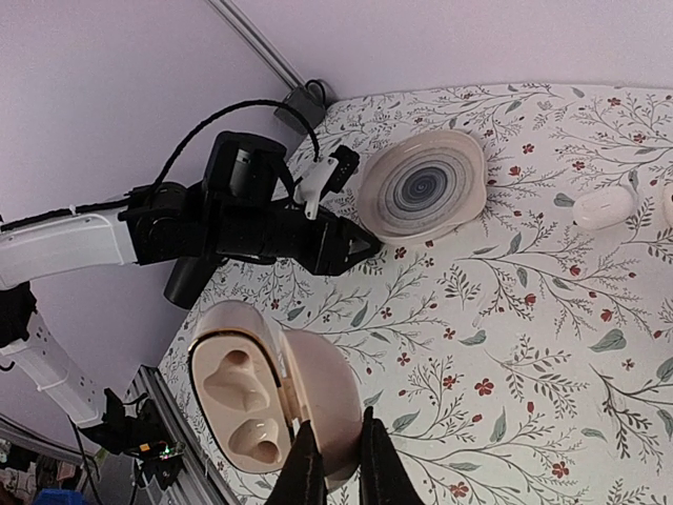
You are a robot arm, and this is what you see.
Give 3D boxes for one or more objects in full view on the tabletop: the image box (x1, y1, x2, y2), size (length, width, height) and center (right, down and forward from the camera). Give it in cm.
- white oval soap: [573, 186, 634, 230]; [6.5, 3.4, 2.5]; [26.3, -4.0, 28.4] cm

